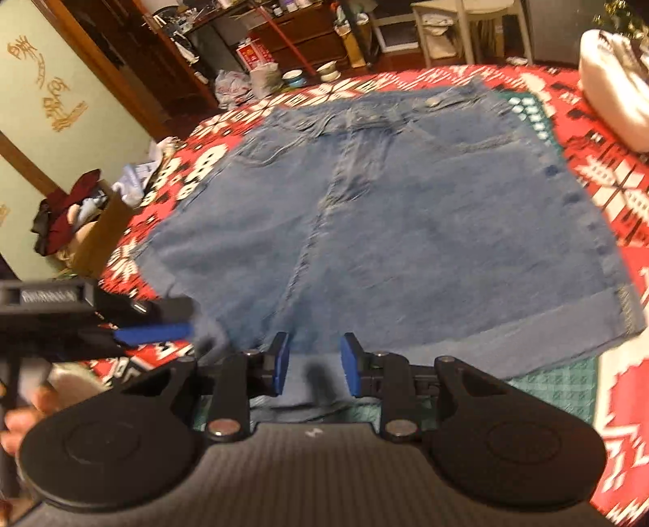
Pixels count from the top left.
The range from the camera to the surface at column 160, row 145 is 4.6 feet.
Of the surface at column 151, row 78 and the surface at column 421, row 178, the one with the larger depth is the surface at column 151, row 78.
The surface at column 166, row 45 lies at roughly 4.9 feet from the camera.
